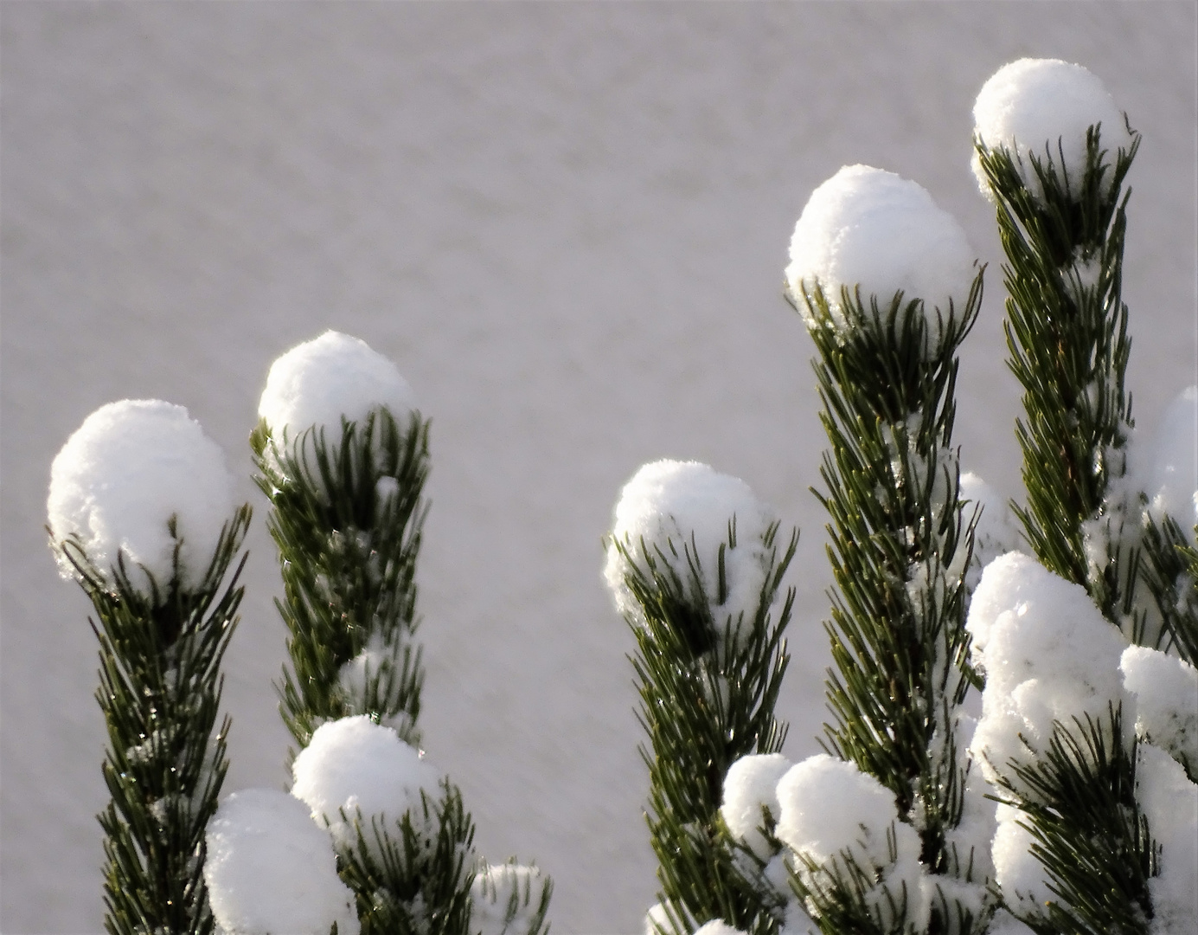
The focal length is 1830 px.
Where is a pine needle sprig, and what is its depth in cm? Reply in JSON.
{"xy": [1069, 356], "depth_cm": 62.9}
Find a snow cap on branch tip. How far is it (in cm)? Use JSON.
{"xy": [1040, 661], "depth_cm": 56.0}
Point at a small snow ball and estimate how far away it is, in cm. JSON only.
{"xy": [140, 493], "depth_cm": 61.0}
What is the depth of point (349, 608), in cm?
66.6
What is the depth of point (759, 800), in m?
0.586
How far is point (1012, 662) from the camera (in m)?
0.562
